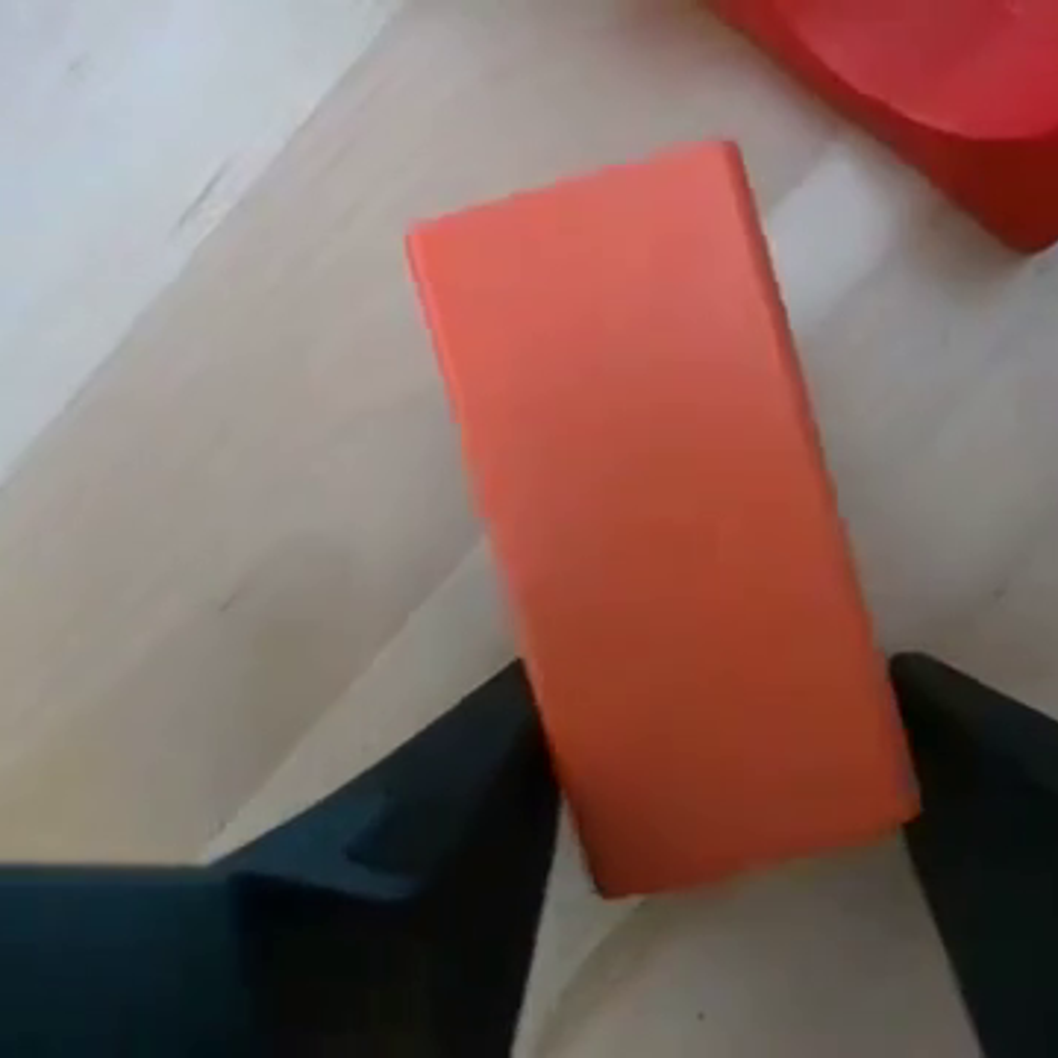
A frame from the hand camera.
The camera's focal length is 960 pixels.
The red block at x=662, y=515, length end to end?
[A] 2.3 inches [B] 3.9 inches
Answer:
A
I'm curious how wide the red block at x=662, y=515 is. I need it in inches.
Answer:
1.1 inches
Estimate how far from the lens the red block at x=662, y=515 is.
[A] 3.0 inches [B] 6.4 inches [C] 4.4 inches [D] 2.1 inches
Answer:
A
